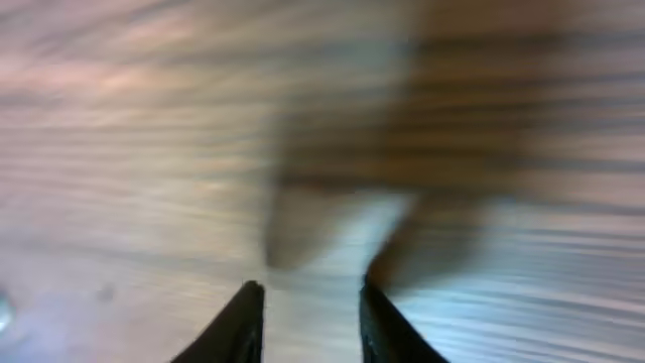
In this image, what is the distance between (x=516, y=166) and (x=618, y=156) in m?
0.016

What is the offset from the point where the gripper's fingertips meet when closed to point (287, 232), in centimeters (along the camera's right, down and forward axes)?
(-0.9, -2.0, 0.0)

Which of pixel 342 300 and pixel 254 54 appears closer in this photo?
pixel 254 54

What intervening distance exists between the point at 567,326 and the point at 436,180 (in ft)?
0.175

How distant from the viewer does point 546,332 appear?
0.280 ft

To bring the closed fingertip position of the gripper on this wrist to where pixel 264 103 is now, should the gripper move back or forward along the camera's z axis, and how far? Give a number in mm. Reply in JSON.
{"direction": "back", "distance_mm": 19}

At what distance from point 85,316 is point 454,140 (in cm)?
19.6

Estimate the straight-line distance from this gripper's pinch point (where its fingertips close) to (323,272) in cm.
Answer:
0.8

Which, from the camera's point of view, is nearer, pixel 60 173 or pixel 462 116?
pixel 462 116

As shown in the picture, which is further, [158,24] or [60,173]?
[60,173]

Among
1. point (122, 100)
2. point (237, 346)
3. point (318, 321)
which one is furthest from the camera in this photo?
point (318, 321)

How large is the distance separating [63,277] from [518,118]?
0.191 meters

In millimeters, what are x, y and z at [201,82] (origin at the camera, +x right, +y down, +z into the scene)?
(-28, -23, 78)

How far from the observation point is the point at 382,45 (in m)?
0.062

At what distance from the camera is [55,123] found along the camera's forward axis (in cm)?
10.0

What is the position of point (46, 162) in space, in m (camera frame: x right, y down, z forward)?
(-0.094, -0.006, 0.111)

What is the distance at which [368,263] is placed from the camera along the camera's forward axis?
0.301 feet

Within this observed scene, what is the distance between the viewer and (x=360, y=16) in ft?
0.199

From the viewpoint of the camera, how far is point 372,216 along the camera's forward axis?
0.272 feet

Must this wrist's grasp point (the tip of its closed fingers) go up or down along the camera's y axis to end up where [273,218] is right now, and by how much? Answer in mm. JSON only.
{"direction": "up", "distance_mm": 24}

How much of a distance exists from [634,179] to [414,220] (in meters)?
0.042

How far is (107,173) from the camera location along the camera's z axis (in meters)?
0.105

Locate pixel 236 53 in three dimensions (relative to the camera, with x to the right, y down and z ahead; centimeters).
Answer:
(-1.8, -2.8, 7.2)

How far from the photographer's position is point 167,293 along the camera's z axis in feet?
0.431

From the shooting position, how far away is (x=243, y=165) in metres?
0.087

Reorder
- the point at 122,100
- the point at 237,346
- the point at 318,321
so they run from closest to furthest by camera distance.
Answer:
the point at 237,346
the point at 122,100
the point at 318,321
